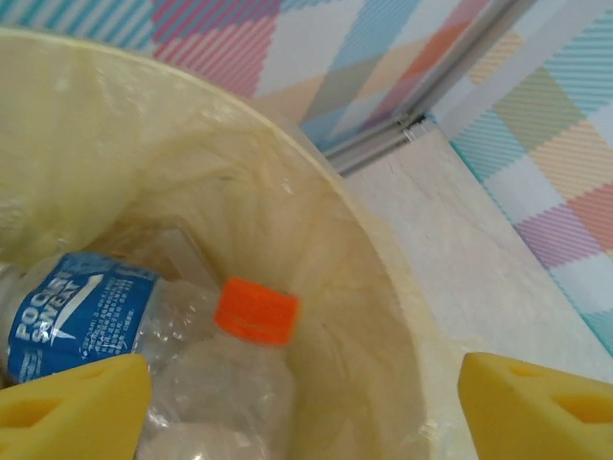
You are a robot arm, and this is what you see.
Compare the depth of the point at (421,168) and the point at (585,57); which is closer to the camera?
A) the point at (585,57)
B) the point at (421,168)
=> A
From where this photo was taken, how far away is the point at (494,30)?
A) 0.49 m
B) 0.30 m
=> A
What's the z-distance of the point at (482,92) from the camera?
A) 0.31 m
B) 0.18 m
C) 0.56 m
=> C
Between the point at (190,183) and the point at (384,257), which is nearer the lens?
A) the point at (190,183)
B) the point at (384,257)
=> B
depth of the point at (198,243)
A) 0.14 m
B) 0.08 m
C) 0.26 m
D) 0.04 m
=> C
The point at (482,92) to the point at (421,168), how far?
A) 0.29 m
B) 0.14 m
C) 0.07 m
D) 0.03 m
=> B
